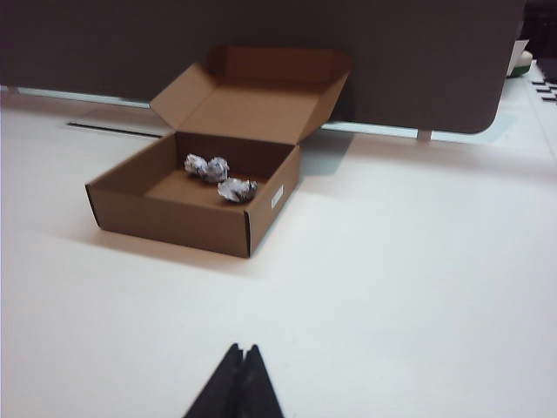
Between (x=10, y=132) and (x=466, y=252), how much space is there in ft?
2.675

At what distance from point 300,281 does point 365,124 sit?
16.05 inches

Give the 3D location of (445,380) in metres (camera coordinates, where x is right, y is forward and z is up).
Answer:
(0.126, 0.309, -0.134)

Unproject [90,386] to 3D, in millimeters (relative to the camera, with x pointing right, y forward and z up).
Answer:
(-149, 308, -138)

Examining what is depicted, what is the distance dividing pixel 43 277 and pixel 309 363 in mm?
290

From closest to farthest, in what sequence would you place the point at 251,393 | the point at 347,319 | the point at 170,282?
the point at 251,393, the point at 347,319, the point at 170,282

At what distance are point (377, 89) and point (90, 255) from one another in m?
0.508

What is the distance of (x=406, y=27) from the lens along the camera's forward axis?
0.609 meters

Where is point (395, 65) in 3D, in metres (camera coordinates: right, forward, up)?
(0.181, 0.644, 0.230)

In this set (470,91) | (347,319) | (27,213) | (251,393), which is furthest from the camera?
(470,91)

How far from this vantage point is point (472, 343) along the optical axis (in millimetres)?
338

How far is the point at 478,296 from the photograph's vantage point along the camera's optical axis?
0.384 meters

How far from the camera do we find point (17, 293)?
393 millimetres

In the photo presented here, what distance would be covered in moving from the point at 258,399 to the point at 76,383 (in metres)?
0.297

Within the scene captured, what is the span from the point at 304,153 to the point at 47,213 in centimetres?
38.5

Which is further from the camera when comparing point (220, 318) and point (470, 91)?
point (470, 91)

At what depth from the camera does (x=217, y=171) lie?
0.566m

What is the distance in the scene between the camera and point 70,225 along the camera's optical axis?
49.4 cm

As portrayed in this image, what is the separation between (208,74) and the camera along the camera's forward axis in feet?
2.433

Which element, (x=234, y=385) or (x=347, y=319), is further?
(x=347, y=319)

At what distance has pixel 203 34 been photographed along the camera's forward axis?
73.2 centimetres

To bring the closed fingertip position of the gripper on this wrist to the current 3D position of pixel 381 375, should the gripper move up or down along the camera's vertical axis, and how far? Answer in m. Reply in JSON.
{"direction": "down", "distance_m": 0.095}

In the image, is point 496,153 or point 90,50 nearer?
point 496,153

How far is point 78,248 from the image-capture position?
17.88 inches

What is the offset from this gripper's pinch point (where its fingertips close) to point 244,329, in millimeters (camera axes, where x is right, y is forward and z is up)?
(-26, 257, -71)

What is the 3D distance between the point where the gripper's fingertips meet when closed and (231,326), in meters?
0.272

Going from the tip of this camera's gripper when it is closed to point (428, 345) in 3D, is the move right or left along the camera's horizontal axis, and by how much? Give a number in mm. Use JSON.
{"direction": "right", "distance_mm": 132}
